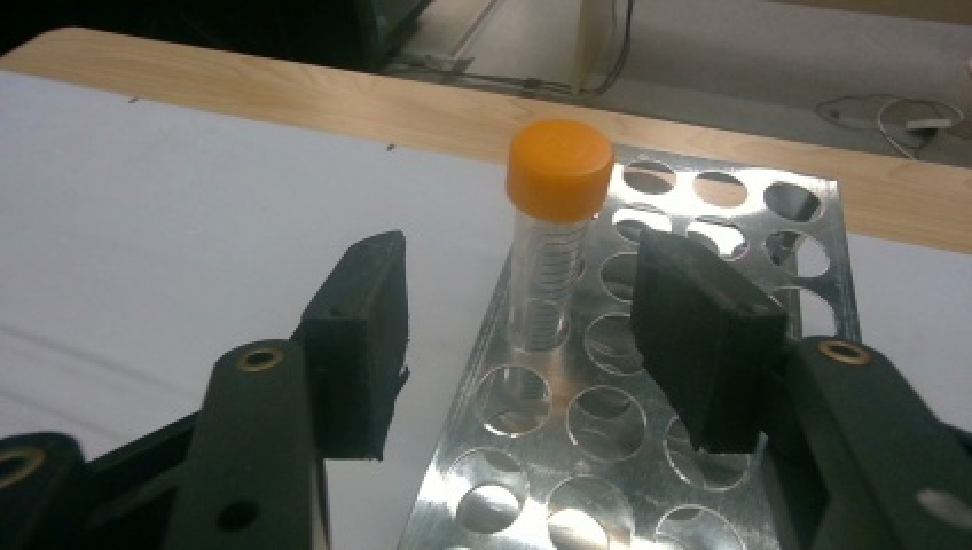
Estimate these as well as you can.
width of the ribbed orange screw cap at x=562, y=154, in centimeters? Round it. It measures about 2 cm.
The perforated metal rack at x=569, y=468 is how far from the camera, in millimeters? I'd estimate 115 mm.
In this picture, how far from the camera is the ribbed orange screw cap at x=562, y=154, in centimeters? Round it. Somewhere near 10 cm.
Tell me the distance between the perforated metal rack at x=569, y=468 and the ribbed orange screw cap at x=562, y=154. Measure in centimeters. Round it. It comes to 7 cm.
